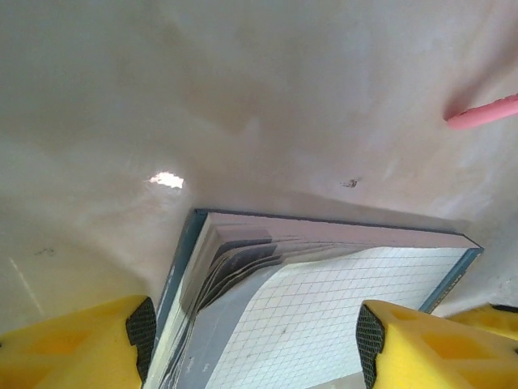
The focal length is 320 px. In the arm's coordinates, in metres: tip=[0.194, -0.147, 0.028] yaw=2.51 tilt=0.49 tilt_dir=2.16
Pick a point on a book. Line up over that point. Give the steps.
Book: pixel (324, 292)
Going straight down, the gripper lands at: (253, 308)
Error right in the image ≈ 0.028 m
Error up in the image ≈ -0.009 m (measured parallel to the ground, though from here the point appears above the landing spot)
Image right, in the arm's axes = (cos(yaw), sin(yaw)) = (cos(2.51), sin(2.51)) = (-0.807, 0.590)
Image up, in the arm's axes = (-sin(yaw), cos(yaw)) = (-0.590, -0.807)
Move = error right × image right + error up × image up = 0.028 × (-0.807, 0.590) + (-0.009) × (-0.590, -0.807) = (-0.017, 0.024) m
Goal = tip + move = (0.194, -0.147) + (-0.017, 0.024) = (0.177, -0.123) m
Distance to move = √((-0.017)² + 0.024²) = 0.029 m
Lined up before moving (within 0.02 m)? 0.029 ≥ 0.02, so no
